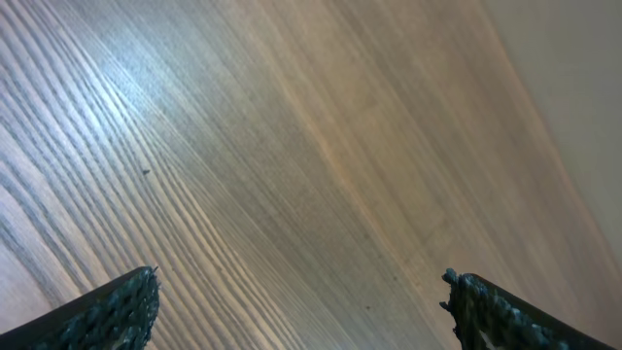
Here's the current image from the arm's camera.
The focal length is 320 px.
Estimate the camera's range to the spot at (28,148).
0.214 meters.
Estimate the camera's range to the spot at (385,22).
0.384 meters.
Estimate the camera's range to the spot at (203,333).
0.247 meters.
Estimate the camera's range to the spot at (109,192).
0.232 meters.
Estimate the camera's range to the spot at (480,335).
0.085 meters.
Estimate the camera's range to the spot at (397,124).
0.370 meters.
